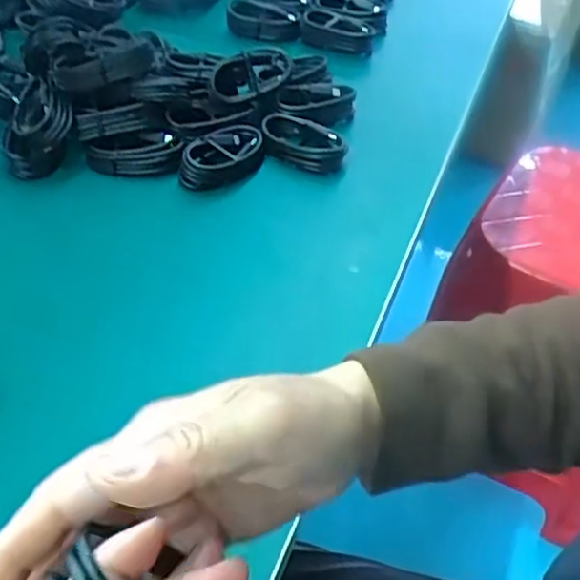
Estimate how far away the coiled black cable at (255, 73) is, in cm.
57.2
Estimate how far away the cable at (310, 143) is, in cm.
55.9
